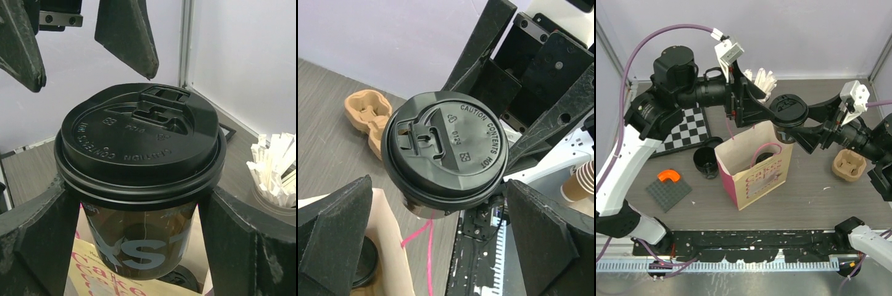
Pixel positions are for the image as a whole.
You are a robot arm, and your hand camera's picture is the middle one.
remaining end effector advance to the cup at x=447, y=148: 1.1 inches
